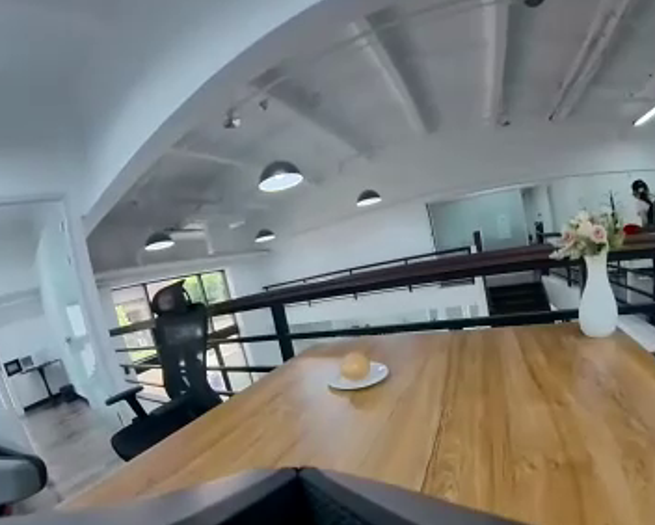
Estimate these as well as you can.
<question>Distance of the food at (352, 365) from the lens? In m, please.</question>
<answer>0.624</answer>
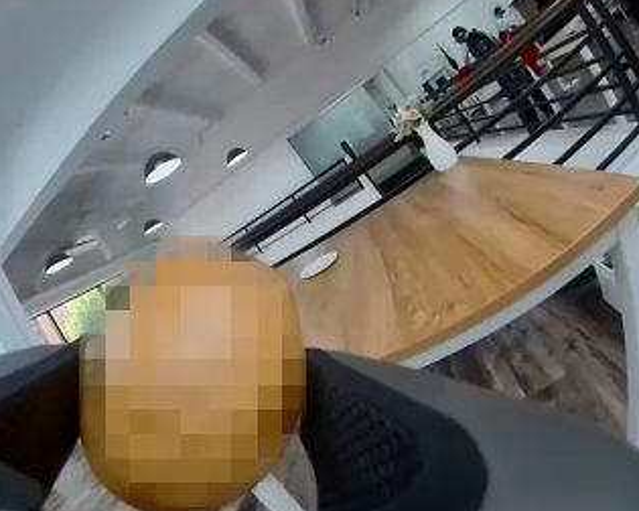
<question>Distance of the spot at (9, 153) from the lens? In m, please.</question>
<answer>1.621</answer>
